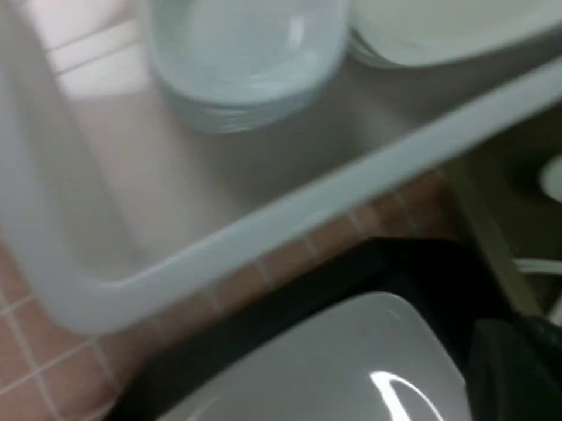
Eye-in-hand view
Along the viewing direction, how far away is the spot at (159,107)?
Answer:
0.390 m
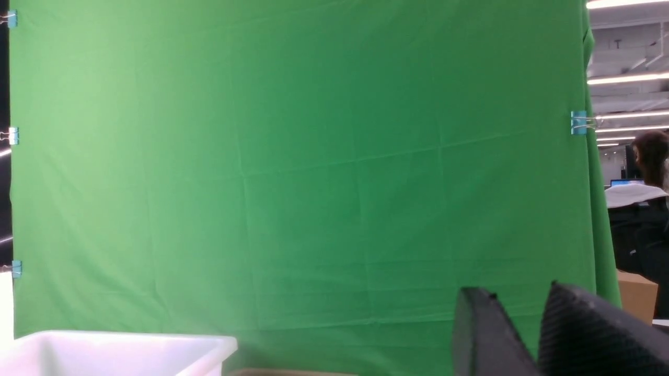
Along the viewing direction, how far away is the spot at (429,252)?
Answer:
0.701 m
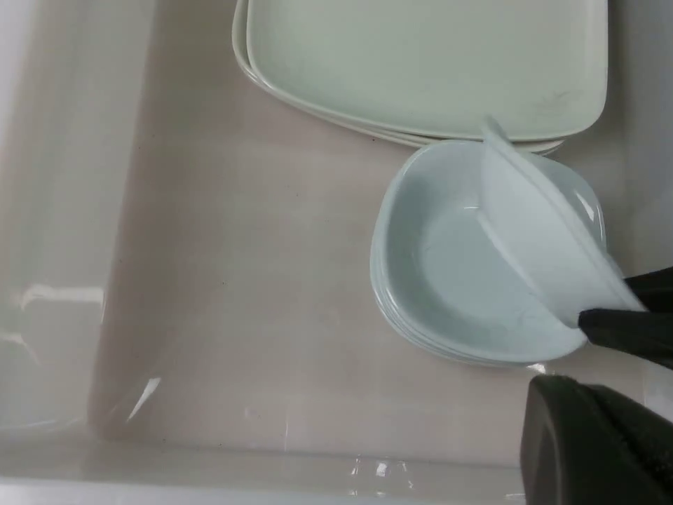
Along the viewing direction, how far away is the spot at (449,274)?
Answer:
0.362 m
